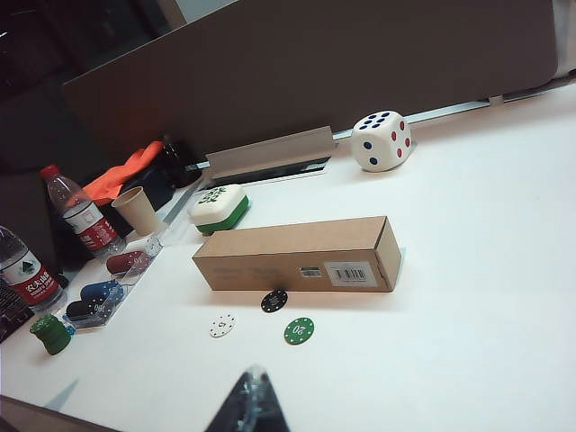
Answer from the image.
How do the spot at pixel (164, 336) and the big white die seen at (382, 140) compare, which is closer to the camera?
spot at pixel (164, 336)
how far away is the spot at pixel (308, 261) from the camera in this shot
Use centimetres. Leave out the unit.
51.1
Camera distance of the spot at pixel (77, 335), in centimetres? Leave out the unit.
69.7
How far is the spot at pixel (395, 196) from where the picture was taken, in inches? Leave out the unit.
25.6
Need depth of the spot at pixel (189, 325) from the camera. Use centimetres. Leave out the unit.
59.3
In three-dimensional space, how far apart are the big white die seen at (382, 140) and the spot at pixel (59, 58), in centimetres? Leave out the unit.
173.0
